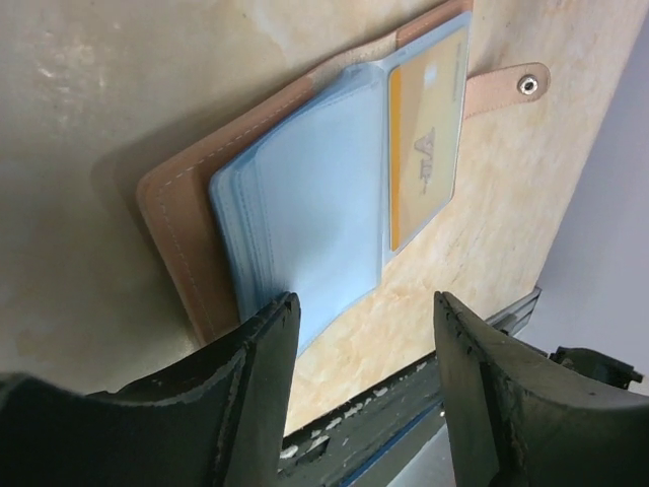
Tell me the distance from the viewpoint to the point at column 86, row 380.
Approximately 11.1 cm.

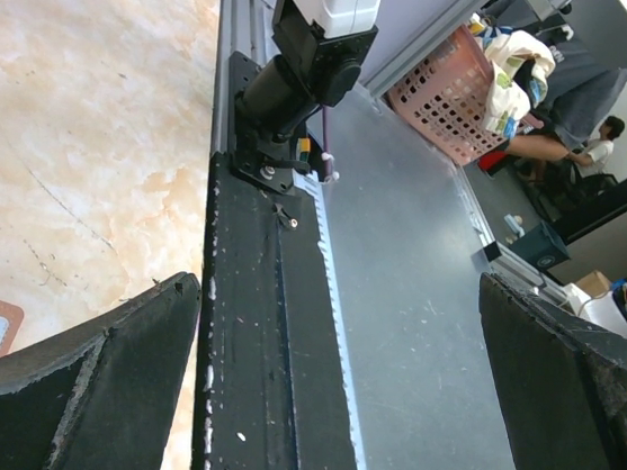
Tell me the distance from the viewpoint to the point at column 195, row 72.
Approximately 47.9 cm.

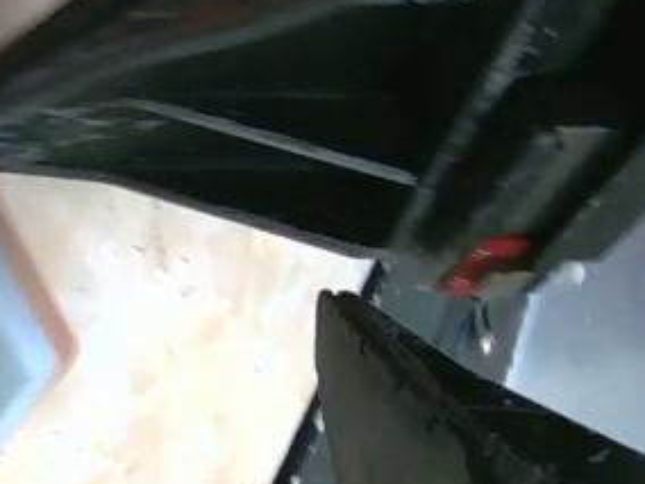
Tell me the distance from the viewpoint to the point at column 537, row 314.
Approximately 48.9 cm.

